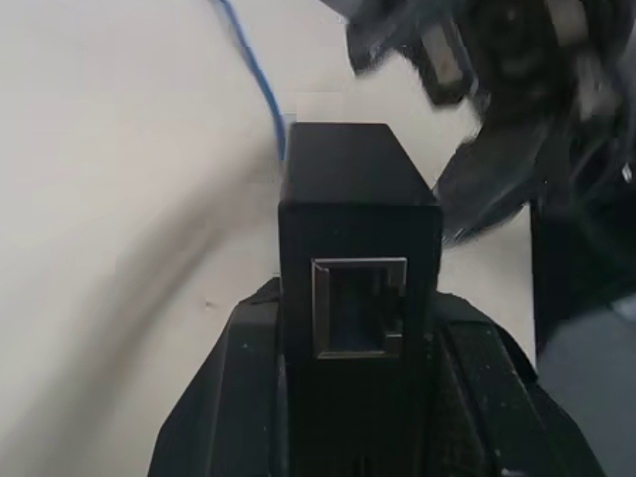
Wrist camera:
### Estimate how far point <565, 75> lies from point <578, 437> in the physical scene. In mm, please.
Going straight from point <578, 437> to point <565, 75> covers 129 mm.

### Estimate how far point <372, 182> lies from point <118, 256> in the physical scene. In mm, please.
Going straight from point <118, 256> to point <372, 182> covers 162 mm.

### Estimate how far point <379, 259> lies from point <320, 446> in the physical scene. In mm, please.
Going straight from point <320, 446> to point <379, 259> covers 29 mm.

